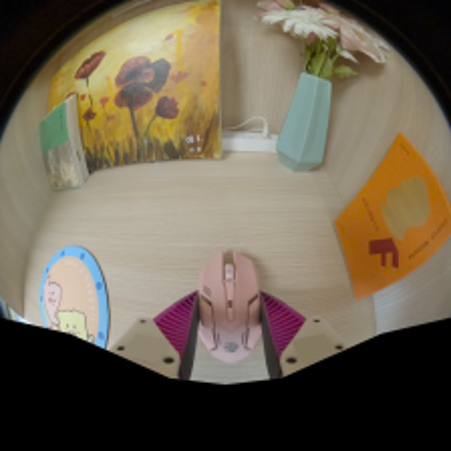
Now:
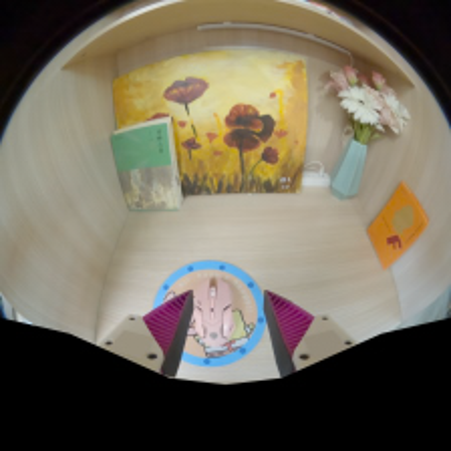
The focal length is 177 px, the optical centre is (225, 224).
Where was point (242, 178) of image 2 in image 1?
[137, 143]
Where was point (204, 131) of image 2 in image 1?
[98, 98]
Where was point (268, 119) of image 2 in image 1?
[161, 64]
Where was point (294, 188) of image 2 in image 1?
[210, 150]
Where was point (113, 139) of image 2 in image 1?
[40, 127]
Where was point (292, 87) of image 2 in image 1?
[197, 24]
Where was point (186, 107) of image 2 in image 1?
[86, 80]
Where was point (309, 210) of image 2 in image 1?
[226, 182]
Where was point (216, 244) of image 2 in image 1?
[88, 227]
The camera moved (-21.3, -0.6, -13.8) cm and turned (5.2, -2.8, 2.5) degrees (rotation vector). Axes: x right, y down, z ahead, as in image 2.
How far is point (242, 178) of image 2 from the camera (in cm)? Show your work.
Match in image 1: (137, 143)
Lens distortion: too large to triangulate
Depth by eye ≈ 45.6 cm
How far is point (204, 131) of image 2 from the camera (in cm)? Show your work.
Match in image 1: (98, 98)
Lens distortion: too large to triangulate
Depth by eye ≈ 38.1 cm
